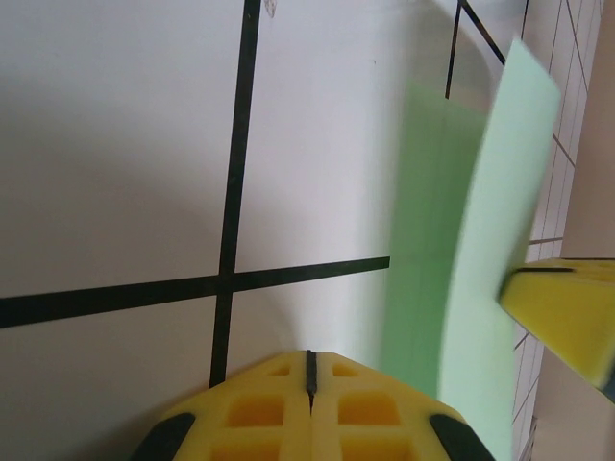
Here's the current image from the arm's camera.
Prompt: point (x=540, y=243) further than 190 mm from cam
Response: Yes.

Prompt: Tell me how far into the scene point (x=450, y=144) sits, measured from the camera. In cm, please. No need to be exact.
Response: 14 cm.

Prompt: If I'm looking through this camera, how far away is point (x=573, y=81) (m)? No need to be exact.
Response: 0.33 m.

